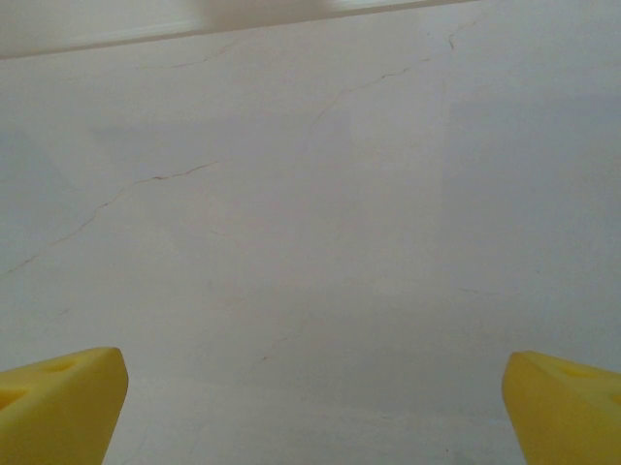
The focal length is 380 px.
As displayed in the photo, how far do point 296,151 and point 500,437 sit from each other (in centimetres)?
19.5

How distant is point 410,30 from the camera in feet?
1.10

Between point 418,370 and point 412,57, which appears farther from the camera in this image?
point 412,57

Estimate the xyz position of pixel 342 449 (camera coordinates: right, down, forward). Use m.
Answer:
(0.013, 0.083, 0.144)

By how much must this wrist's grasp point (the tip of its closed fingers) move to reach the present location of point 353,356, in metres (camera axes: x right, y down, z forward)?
(0.018, 0.020, 0.071)

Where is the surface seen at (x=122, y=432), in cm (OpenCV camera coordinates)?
(-8.1, 8.7, 16.4)

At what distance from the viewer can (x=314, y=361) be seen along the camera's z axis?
0.17 meters

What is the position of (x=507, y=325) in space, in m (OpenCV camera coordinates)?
(0.085, 0.039, 0.161)

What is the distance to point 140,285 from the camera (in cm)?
21.3

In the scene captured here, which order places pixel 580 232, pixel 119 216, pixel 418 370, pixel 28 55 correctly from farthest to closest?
pixel 28 55
pixel 119 216
pixel 580 232
pixel 418 370

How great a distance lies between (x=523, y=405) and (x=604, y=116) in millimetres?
219

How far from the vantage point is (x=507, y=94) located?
0.26m

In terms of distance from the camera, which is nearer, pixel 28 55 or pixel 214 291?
pixel 214 291

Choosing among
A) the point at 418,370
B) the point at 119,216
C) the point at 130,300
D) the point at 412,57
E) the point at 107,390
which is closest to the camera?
the point at 107,390

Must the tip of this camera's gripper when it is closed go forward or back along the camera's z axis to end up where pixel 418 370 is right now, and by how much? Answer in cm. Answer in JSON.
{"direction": "forward", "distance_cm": 6.2}

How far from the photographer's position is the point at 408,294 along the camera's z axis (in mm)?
178

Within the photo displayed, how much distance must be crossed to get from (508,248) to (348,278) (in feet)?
0.26

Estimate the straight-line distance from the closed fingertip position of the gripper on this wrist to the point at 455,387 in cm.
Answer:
8.4

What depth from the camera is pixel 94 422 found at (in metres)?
0.08

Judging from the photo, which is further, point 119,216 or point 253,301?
point 119,216

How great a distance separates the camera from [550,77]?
0.26 m

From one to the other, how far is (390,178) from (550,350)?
0.12 metres

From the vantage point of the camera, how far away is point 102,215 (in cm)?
25.8

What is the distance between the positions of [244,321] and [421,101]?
7.67 inches

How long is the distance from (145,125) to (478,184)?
0.27 metres

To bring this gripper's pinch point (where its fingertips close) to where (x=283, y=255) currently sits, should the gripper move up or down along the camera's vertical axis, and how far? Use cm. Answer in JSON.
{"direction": "up", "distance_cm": 2.1}

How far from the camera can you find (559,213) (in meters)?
0.19
